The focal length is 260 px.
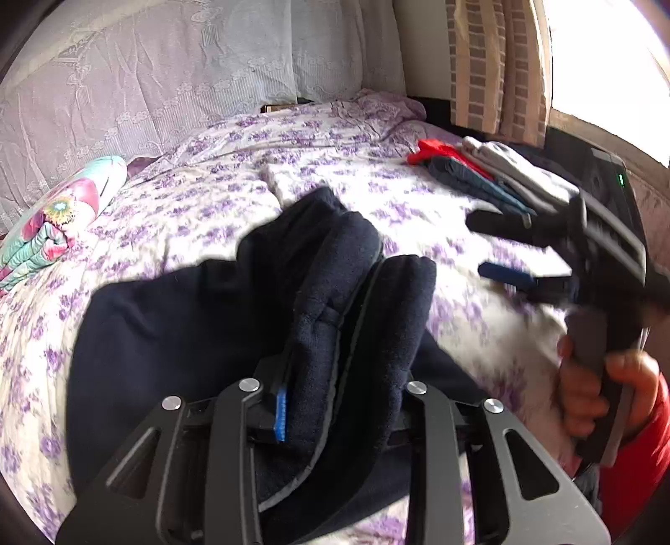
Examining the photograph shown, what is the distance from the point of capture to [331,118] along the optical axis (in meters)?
0.699

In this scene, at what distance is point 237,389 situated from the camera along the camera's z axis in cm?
7.1

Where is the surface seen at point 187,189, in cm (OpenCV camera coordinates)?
(-33.4, -19.7, 50.2)

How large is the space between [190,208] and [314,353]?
1.366 ft

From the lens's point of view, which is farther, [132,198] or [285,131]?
[285,131]

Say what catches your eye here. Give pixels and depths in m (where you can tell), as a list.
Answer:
- headboard (147, 84)
- floral roll (55, 218)
- bed (335, 138): 0.633 m

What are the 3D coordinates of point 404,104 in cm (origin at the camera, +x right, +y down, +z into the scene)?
(23.5, -56.2, 69.3)

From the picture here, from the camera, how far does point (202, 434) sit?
2.31 inches

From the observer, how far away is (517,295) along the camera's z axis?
197 millimetres

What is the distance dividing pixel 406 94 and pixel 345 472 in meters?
1.108

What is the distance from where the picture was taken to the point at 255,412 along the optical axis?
6.7 cm

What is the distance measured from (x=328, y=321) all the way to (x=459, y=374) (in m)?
0.092

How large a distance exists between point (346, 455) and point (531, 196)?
17.08 inches

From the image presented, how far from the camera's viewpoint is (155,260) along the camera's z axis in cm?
27.3

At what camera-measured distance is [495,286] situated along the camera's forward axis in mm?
212

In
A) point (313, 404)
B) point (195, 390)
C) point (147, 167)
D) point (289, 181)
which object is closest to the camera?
point (313, 404)

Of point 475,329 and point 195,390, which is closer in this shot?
point 195,390

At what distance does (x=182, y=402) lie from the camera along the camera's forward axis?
62 millimetres
